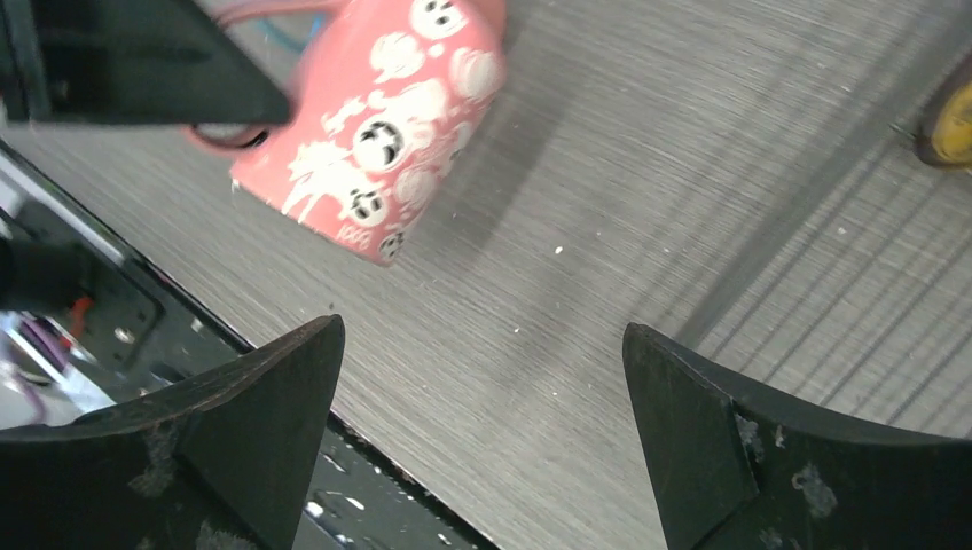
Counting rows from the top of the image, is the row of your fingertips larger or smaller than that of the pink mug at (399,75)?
Larger.
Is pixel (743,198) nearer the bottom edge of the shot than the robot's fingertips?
Nope.
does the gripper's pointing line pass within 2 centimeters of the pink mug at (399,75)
Nope.
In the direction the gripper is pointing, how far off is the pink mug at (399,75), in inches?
4.4 inches.
